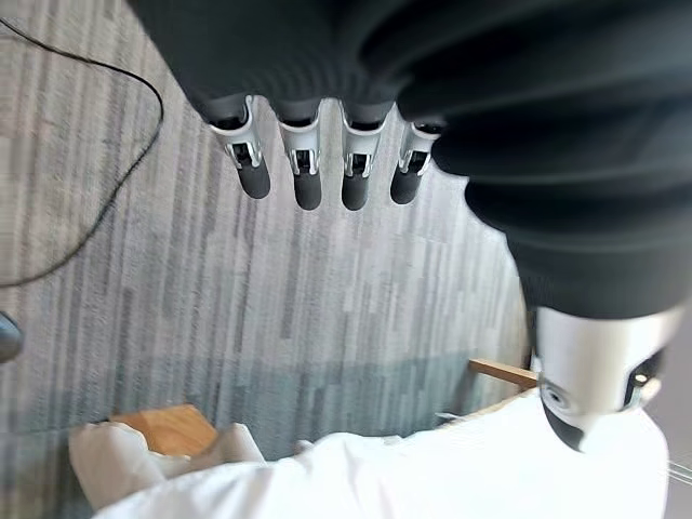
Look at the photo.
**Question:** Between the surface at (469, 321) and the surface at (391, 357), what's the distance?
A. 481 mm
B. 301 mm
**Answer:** A. 481 mm

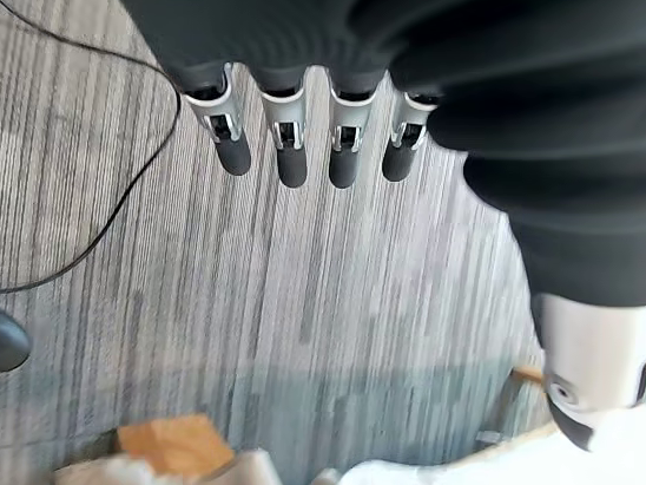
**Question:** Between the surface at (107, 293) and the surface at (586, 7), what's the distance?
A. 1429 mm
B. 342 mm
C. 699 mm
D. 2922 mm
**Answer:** C. 699 mm

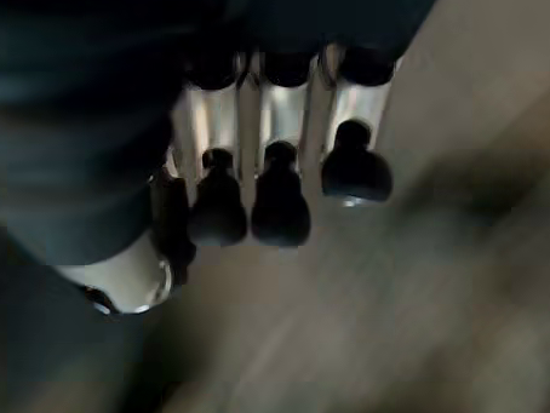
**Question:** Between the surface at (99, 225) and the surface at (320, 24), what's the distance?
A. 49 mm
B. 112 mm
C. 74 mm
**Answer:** C. 74 mm

